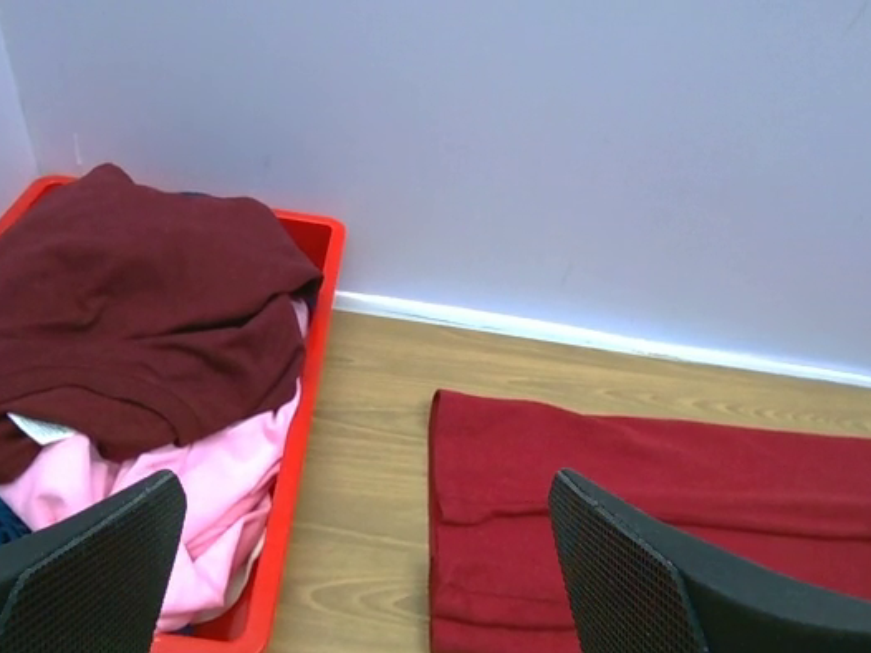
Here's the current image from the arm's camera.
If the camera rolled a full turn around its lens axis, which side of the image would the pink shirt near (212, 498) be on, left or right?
left
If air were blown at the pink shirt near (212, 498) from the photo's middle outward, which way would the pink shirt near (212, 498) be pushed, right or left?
left
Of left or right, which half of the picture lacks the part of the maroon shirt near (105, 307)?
right
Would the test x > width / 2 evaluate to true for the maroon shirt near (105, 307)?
no
